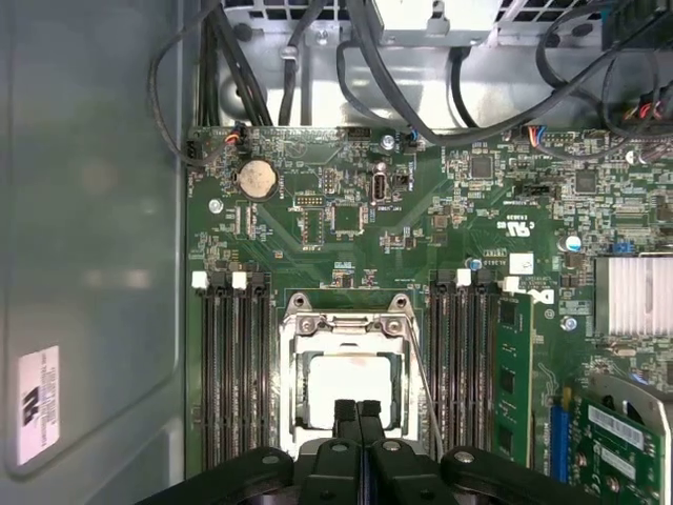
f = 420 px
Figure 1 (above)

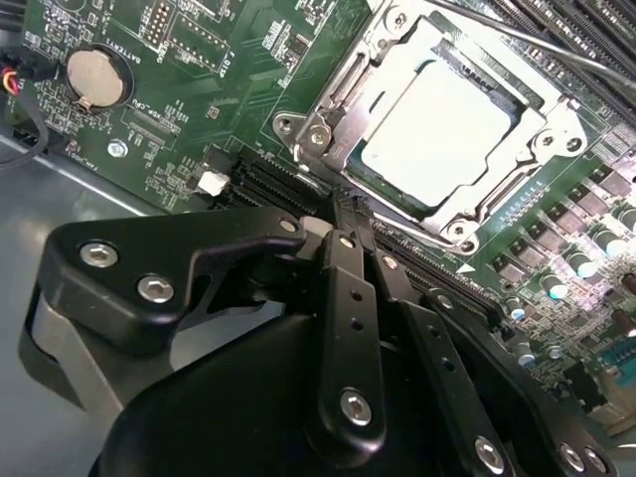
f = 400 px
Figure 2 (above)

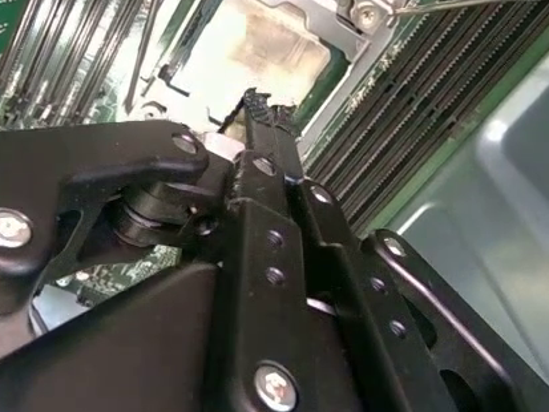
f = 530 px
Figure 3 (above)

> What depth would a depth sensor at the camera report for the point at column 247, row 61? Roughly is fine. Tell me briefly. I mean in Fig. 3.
Approximately 7 inches.
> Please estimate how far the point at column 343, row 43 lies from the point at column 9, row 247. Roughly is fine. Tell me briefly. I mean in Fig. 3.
Best guess: 6 inches.
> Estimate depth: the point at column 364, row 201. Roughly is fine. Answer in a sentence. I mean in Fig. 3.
It's 9 inches away.
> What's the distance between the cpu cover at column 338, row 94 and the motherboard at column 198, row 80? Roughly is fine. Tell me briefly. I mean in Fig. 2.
About 2 inches.
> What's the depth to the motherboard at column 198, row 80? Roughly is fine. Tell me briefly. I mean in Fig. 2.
Roughly 6 inches.
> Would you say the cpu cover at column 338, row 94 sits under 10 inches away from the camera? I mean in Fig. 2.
yep
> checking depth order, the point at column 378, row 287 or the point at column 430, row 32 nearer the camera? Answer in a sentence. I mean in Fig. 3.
Pretty sure it's the point at column 378, row 287.
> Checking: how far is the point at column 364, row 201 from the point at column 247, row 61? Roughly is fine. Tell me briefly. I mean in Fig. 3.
3 inches or so.
